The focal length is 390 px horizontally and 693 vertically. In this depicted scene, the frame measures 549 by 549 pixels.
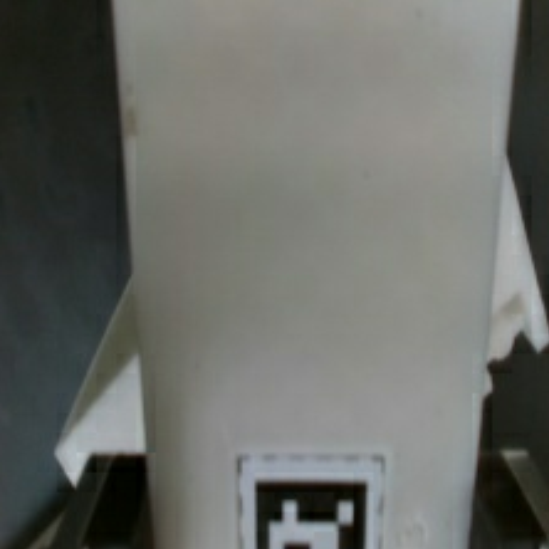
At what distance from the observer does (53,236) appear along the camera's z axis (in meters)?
0.233

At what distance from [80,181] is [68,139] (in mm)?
14

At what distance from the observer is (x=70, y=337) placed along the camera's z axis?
24.6 cm

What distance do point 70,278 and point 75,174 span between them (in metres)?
0.037

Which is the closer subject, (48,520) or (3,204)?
(3,204)

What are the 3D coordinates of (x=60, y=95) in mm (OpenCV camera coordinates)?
(-118, -56, 217)

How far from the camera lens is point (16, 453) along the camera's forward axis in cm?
26.1

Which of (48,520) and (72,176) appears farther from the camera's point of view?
(48,520)

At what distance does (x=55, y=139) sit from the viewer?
0.727 ft

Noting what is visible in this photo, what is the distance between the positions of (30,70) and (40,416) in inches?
4.85

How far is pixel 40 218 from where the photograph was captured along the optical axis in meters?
0.231

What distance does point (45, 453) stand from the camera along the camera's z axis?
0.261 metres

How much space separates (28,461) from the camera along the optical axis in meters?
0.262

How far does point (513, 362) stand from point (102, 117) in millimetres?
268

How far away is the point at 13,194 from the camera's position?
0.747 feet

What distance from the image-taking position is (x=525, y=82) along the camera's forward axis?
0.218 m

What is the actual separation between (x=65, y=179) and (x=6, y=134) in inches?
1.34

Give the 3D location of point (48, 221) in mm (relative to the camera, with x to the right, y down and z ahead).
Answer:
(-133, -18, 231)

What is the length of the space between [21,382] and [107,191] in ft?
0.310

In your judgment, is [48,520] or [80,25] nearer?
[80,25]

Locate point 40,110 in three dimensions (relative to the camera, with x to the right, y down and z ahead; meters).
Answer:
(-0.129, -0.051, 0.218)
